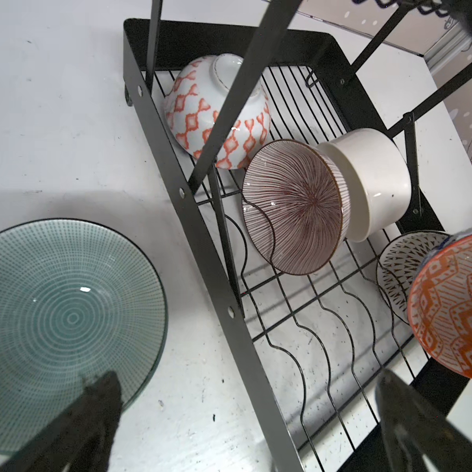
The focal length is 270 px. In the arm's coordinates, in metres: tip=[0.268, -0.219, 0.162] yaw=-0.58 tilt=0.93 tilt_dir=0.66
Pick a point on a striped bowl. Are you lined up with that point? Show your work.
Striped bowl: pixel (294, 207)
Spot straight below the gripper: (172, 364)
Offset right in the picture ≈ 0.104 m
Offset up in the picture ≈ 0.137 m
Picture right, in the arm's axes = (cos(yaw), sin(yaw)) = (cos(-0.58), sin(-0.58)) = (0.836, -0.548)
Picture up, in the arm's axes = (-sin(yaw), cos(yaw)) = (0.548, 0.836)
Move = offset right × picture right + offset up × picture up = 0.104 × (0.836, -0.548) + 0.137 × (0.548, 0.836) = (0.162, 0.058) m
New position = tip + move = (0.268, -0.219) + (0.162, 0.058) = (0.430, -0.161) m
Length of the move = √(0.162² + 0.058²) = 0.172 m
Lined up (within 0.02 m)? 0.172 ≥ 0.02, so no
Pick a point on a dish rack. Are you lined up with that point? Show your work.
Dish rack: pixel (198, 228)
Spot straight below the gripper: (172, 364)
Offset right in the picture ≈ 0.001 m
Offset up in the picture ≈ 0.092 m
Picture right, in the arm's axes = (cos(yaw), sin(yaw)) = (cos(-0.58), sin(-0.58)) = (0.836, -0.548)
Picture up, in the arm's axes = (-sin(yaw), cos(yaw)) = (0.548, 0.836)
Move = offset right × picture right + offset up × picture up = 0.001 × (0.836, -0.548) + 0.092 × (0.548, 0.836) = (0.051, 0.076) m
New position = tip + move = (0.268, -0.219) + (0.051, 0.076) = (0.319, -0.143) m
Length of the move = √(0.051² + 0.076²) = 0.092 m
Lined up (within 0.02 m)? 0.092 ≥ 0.02, so no
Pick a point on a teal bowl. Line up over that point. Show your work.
Teal bowl: pixel (38, 323)
Spot straight below the gripper: (172, 364)
Offset right in the picture ≈ -0.094 m
Offset up in the picture ≈ 0.027 m
Picture right, in the arm's axes = (cos(yaw), sin(yaw)) = (cos(-0.58), sin(-0.58)) = (0.836, -0.548)
Picture up, in the arm's axes = (-sin(yaw), cos(yaw)) = (0.548, 0.836)
Move = offset right × picture right + offset up × picture up = -0.094 × (0.836, -0.548) + 0.027 × (0.548, 0.836) = (-0.064, 0.074) m
New position = tip + move = (0.268, -0.219) + (-0.064, 0.074) = (0.204, -0.145) m
Length of the move = √((-0.064)² + 0.074²) = 0.098 m
Already lined up (within 0.02 m)? 0.098 ≥ 0.02, so no
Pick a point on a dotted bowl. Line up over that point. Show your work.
Dotted bowl: pixel (398, 266)
Spot straight below the gripper: (172, 364)
Offset right in the picture ≈ 0.261 m
Offset up in the picture ≈ 0.097 m
Picture right, in the arm's axes = (cos(yaw), sin(yaw)) = (cos(-0.58), sin(-0.58)) = (0.836, -0.548)
Picture up, in the arm's axes = (-sin(yaw), cos(yaw)) = (0.548, 0.836)
Move = offset right × picture right + offset up × picture up = 0.261 × (0.836, -0.548) + 0.097 × (0.548, 0.836) = (0.271, -0.062) m
New position = tip + move = (0.268, -0.219) + (0.271, -0.062) = (0.539, -0.281) m
Length of the move = √(0.271² + (-0.062)²) = 0.278 m
Already lined up (within 0.02 m)? 0.278 ≥ 0.02, so no
